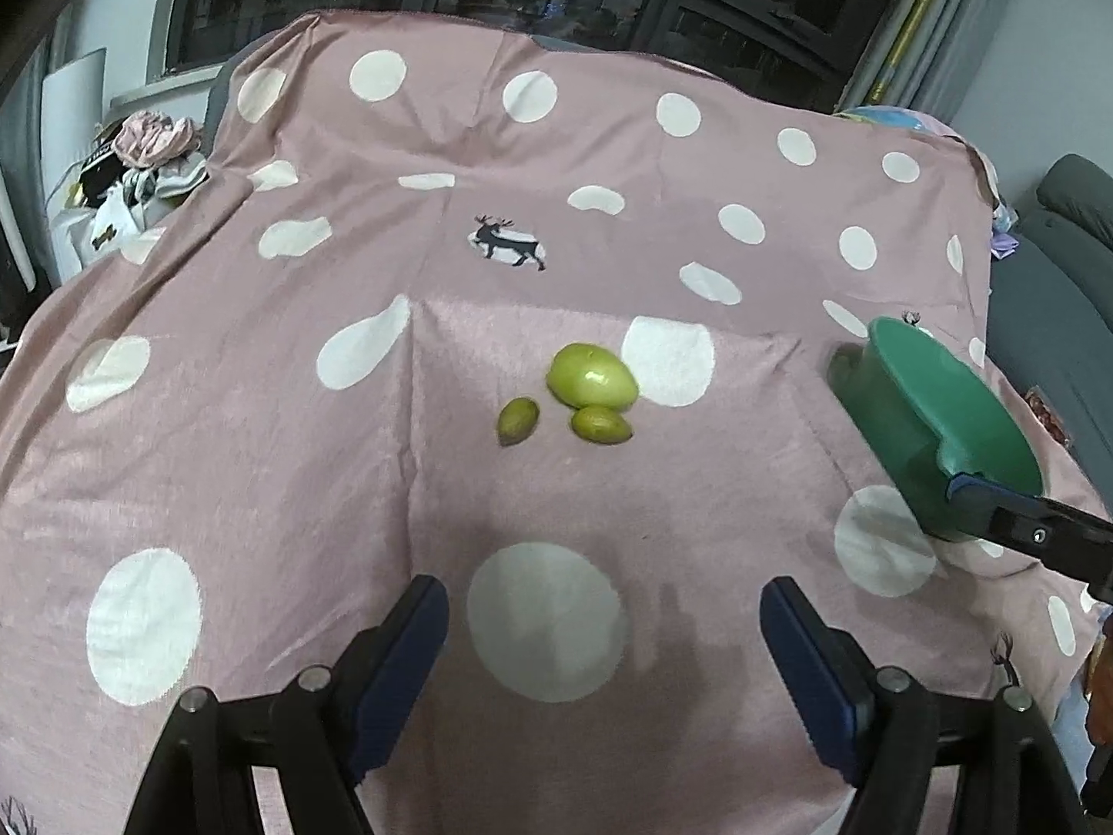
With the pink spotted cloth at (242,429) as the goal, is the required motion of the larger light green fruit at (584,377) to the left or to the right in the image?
left

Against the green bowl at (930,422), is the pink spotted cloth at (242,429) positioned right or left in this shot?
left

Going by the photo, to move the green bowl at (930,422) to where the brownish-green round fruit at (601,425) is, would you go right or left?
left

